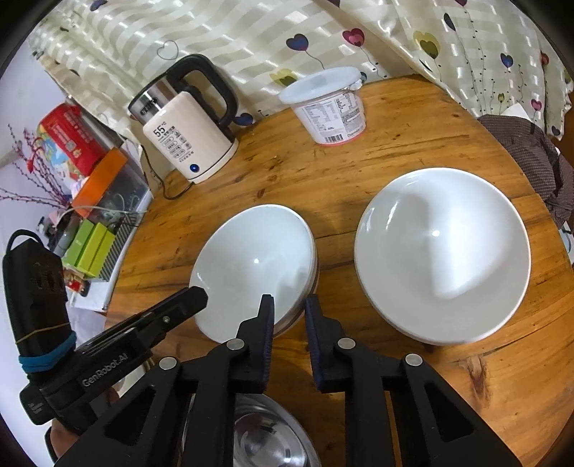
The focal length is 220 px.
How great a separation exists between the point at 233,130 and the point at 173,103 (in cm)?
21.0

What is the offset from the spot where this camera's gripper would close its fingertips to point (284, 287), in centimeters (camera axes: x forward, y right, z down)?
(3.5, -0.3, -0.3)

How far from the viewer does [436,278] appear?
12.9cm

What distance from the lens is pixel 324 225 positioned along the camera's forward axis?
0.22 meters

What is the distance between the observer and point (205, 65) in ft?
0.92

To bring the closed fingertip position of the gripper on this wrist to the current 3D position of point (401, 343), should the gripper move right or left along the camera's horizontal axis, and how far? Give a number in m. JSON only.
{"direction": "right", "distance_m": 0.082}

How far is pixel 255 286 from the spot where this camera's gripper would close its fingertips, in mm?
60

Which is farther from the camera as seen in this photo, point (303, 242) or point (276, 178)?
point (276, 178)

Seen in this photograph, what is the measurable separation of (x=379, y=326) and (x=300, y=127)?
0.35 meters

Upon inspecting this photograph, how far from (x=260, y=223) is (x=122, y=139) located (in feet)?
2.43

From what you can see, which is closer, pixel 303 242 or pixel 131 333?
pixel 131 333

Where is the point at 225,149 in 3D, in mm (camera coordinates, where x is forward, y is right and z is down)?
(414, -126, -194)

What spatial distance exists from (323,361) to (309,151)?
295 millimetres

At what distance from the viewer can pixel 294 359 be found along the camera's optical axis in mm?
164

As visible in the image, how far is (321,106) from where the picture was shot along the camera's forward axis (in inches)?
8.99

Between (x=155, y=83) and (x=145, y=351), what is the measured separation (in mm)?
429

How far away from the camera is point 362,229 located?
0.415 feet

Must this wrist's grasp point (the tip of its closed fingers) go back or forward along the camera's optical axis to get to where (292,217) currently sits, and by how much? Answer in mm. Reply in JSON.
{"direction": "forward", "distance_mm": 34}

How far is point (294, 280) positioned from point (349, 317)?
2.09 inches

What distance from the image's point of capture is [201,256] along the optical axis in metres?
0.19

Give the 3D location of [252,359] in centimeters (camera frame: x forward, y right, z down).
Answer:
(7.2, -1.2, 4.2)

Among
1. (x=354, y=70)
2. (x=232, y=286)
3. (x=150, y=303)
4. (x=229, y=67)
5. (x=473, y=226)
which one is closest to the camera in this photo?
(x=473, y=226)

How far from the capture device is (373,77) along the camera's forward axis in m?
0.38

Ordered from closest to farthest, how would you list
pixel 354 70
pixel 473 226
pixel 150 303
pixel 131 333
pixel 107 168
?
1. pixel 131 333
2. pixel 473 226
3. pixel 354 70
4. pixel 150 303
5. pixel 107 168

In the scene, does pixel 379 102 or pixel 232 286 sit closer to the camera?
pixel 232 286

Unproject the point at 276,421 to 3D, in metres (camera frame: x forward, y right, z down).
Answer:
(0.134, -0.008, 0.141)

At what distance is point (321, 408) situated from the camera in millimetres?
131
